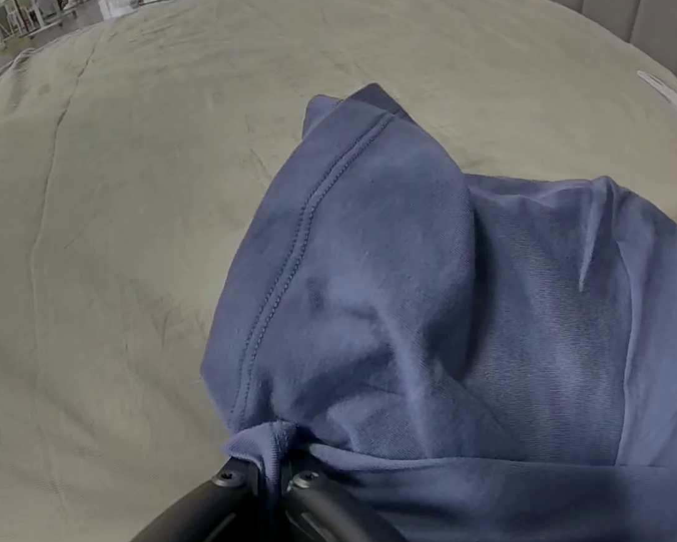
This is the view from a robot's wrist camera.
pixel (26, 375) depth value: 4 in
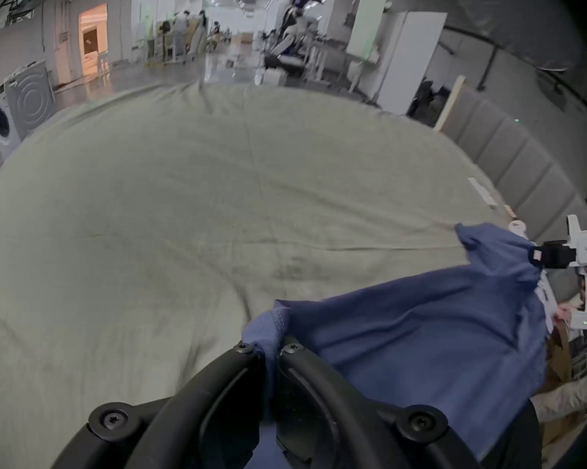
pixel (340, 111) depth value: 25 in
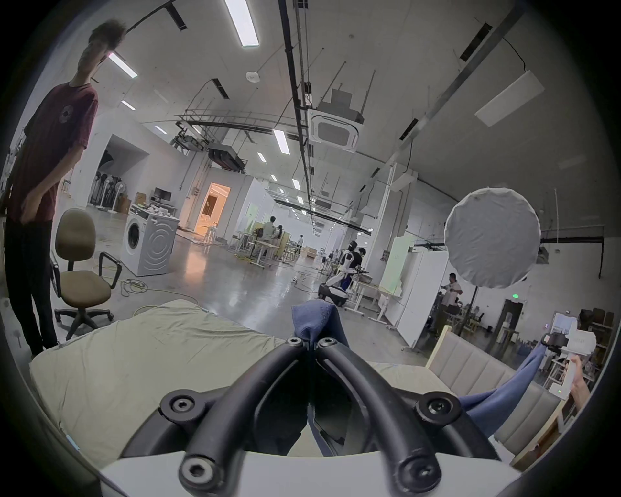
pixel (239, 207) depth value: 271 in
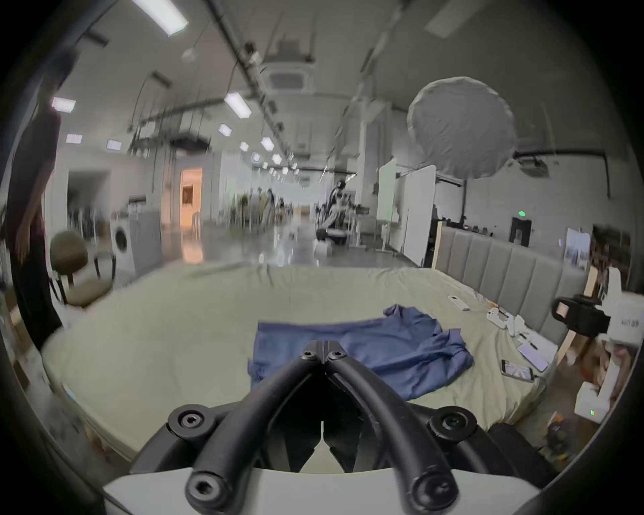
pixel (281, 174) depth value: 289 in
